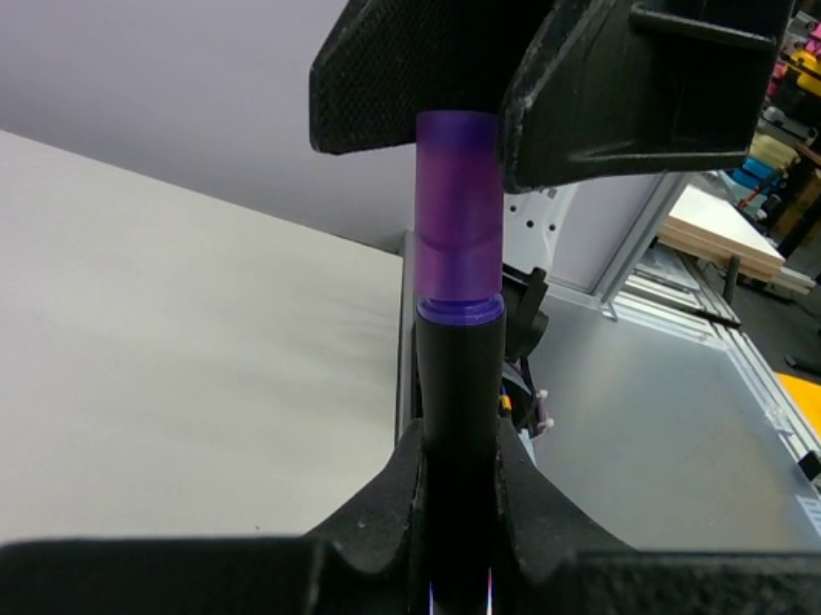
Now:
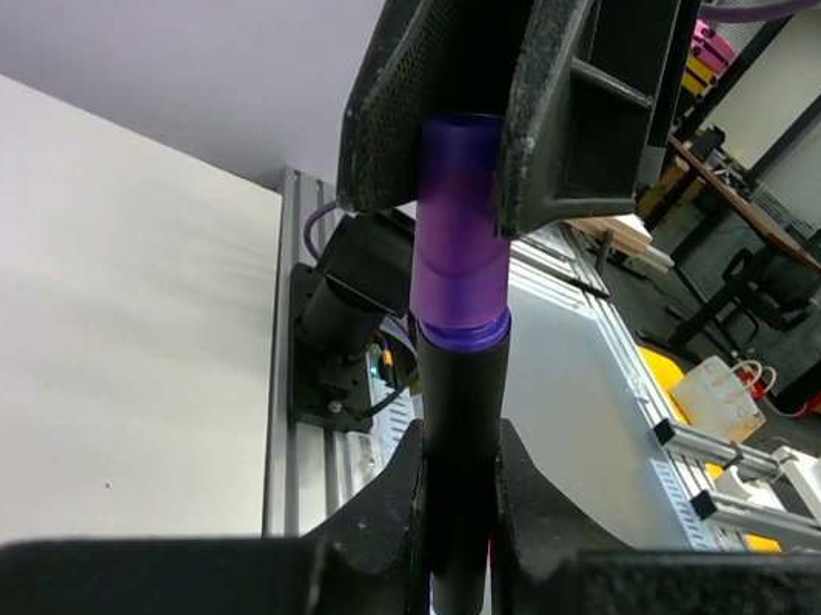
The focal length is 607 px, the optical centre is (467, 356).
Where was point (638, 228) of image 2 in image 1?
[767, 251]
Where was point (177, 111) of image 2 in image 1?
[310, 194]
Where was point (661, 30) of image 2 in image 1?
moved
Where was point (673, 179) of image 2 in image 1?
[815, 193]
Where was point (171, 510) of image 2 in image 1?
hidden
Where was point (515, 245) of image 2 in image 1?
[633, 282]
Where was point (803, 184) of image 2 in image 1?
out of view
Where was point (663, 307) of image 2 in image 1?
[815, 331]
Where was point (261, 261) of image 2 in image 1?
[385, 319]
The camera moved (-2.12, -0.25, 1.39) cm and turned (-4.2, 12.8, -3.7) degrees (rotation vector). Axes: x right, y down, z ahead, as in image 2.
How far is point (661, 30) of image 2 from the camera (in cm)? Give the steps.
In image 1: it moved, so can't triangulate
Depth by eye ≈ 12.7 cm
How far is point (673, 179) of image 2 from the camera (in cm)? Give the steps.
In image 1: (815, 193)
Lens distortion: small
Without the rotation = (815, 193) rotated by (4.2, -12.8, 3.7) degrees = (668, 179)
Parallax in x = 668 − 673 = -5 px, too small to triangulate
Depth by eye ≈ 423.1 cm
